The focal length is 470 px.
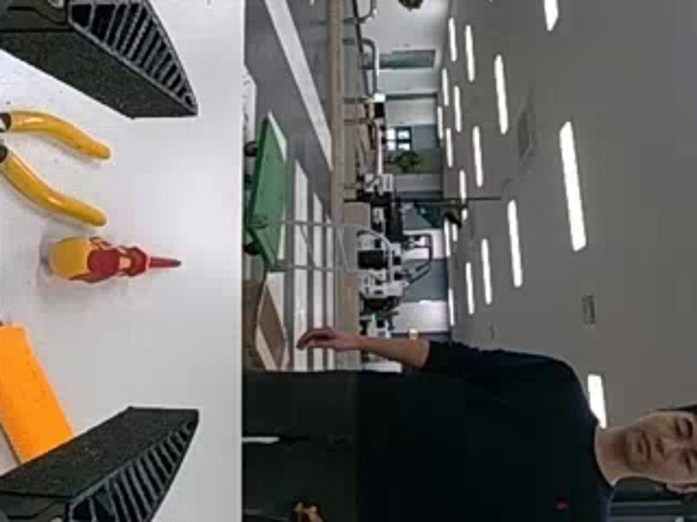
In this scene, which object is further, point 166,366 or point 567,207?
point 567,207

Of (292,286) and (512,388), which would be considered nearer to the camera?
(512,388)

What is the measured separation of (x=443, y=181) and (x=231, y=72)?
697.7 cm

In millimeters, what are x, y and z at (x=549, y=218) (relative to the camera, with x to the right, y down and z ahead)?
(2324, -490, 5310)

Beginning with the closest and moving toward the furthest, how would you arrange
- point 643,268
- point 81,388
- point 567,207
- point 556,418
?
point 81,388
point 556,418
point 643,268
point 567,207

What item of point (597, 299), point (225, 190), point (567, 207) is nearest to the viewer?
point (225, 190)

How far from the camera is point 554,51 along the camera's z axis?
16.403 feet

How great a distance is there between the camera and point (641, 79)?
320.5 centimetres

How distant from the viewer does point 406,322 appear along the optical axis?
24.878 ft

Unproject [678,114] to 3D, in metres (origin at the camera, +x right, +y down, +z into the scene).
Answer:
(2.035, -0.909, 2.770)

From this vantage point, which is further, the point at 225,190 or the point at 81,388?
the point at 225,190

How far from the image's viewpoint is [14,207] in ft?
0.997

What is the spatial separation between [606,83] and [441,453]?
3.847 meters

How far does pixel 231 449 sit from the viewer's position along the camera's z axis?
65.1cm

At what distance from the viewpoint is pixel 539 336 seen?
5834 millimetres

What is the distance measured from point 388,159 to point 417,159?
448mm

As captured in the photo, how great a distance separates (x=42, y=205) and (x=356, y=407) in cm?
89.0

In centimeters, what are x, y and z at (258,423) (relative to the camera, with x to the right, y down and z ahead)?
(-20.7, 37.6, 110.9)

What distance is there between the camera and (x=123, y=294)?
0.415 meters

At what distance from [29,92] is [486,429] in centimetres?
100.7

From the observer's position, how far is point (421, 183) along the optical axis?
740.3 centimetres

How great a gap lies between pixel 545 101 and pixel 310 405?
17.314ft

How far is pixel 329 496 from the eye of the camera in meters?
1.020
